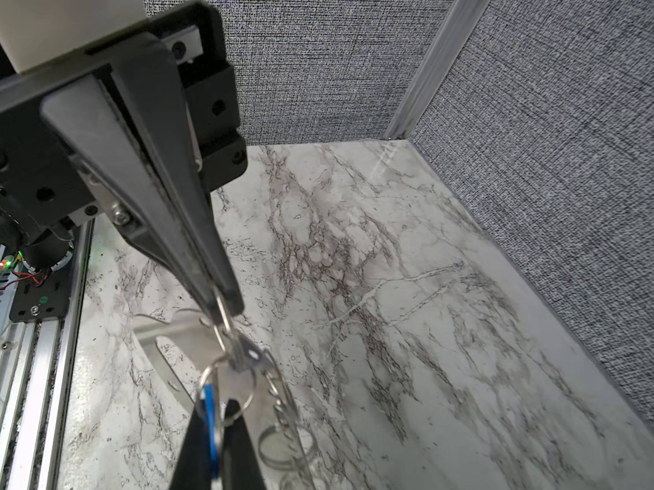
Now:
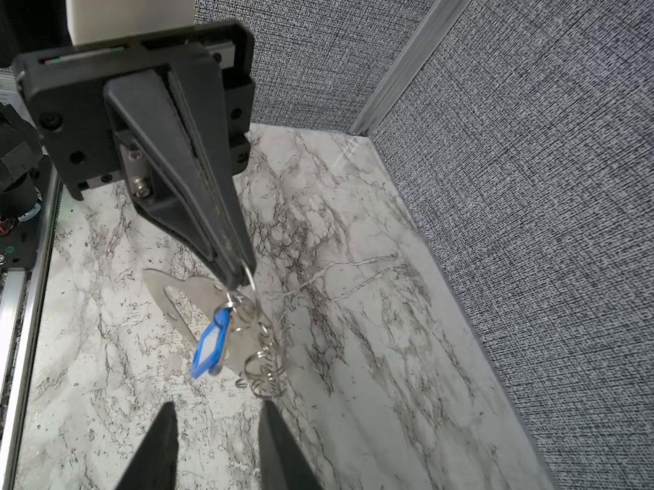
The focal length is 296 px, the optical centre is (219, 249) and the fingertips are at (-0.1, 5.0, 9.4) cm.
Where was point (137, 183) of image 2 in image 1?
[114, 210]
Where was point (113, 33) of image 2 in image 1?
[58, 49]
